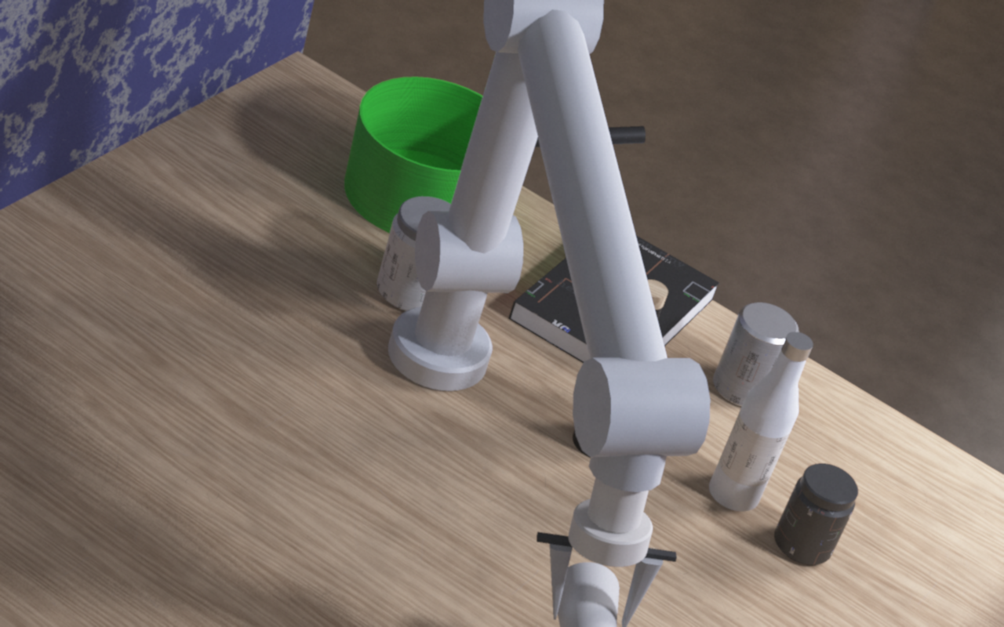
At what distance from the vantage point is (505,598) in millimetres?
2238

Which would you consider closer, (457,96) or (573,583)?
(573,583)

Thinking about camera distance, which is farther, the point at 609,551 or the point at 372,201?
the point at 372,201

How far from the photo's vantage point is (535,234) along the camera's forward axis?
2747 millimetres

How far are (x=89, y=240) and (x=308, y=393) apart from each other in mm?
340

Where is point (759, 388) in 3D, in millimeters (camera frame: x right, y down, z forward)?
(281, 82, 2352)

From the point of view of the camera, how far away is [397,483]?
2331 mm

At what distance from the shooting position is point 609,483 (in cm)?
196.6

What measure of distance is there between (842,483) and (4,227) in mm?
1004

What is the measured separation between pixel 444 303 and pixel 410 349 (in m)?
0.07

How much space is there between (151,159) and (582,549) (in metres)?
0.94

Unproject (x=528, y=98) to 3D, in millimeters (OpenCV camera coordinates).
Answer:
(27, -224, 2239)

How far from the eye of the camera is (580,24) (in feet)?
7.15

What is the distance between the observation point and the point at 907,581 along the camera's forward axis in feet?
7.91

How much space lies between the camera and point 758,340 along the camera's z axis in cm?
251.4

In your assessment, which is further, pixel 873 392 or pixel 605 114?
pixel 605 114

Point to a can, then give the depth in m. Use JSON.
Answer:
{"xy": [751, 349], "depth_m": 2.524}

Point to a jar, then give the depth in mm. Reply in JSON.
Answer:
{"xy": [816, 514], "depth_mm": 2338}

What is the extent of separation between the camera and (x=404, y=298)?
2546 mm
